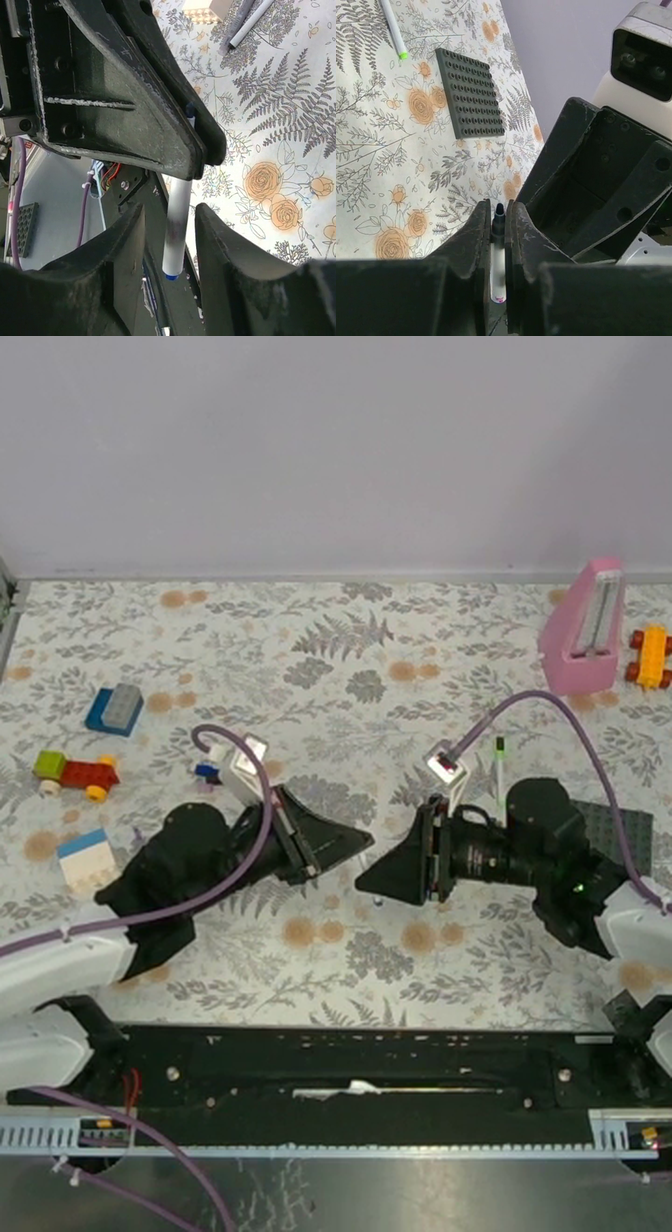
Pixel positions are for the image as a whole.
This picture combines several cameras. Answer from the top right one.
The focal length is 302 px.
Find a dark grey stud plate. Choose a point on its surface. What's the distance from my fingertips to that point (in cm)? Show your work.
Where the fingertips would meet: pixel (502, 209), depth: about 14.9 cm
Dark grey stud plate: pixel (470, 93), depth: about 45.3 cm
Ahead = object depth - fingertip depth = 45.3 - 14.9 = 30.4 cm
Right of the fingertips: about -5.3 cm
Down from the fingertips: about -13.6 cm
Distance = sqrt(ahead^2 + right^2 + down^2) = sqrt(30.4^2 + (-5.3)^2 + (-13.6)^2) = 33.7 cm
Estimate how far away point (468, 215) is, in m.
0.407
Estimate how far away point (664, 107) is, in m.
0.173
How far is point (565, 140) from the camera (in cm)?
18.2
